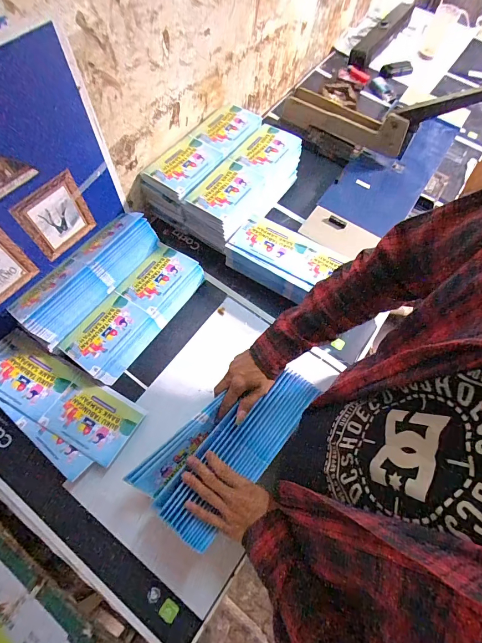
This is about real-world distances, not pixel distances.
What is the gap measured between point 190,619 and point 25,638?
23.9 centimetres

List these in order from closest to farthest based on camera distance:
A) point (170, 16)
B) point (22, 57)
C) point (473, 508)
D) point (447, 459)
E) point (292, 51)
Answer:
point (473, 508)
point (447, 459)
point (22, 57)
point (170, 16)
point (292, 51)

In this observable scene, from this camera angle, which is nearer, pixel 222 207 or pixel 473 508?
pixel 473 508

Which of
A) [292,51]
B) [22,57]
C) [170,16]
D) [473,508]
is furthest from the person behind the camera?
[292,51]

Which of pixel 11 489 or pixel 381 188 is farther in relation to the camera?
pixel 381 188

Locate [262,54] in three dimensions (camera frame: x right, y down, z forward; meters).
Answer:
(0.056, -0.704, 0.864)

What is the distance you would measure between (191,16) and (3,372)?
766 millimetres

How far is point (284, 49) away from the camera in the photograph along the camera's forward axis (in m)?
0.94

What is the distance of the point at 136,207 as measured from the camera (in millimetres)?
787

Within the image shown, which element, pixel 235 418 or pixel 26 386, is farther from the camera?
pixel 26 386

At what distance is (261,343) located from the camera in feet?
1.76

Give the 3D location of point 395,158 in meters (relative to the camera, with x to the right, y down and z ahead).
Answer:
(0.429, -0.451, 0.908)

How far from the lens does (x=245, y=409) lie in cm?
52.9

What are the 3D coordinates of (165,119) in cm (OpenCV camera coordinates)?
(-16.2, -43.5, 70.5)

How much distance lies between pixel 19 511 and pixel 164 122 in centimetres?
80.1

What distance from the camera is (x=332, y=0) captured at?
0.99 metres

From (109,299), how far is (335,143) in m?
0.75

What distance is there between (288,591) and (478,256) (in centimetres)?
41.8

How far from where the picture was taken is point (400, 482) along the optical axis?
0.836ft

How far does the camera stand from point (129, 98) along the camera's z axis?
0.60 meters

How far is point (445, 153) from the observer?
0.99 meters

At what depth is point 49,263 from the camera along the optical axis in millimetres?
674

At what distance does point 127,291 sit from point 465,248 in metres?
0.59
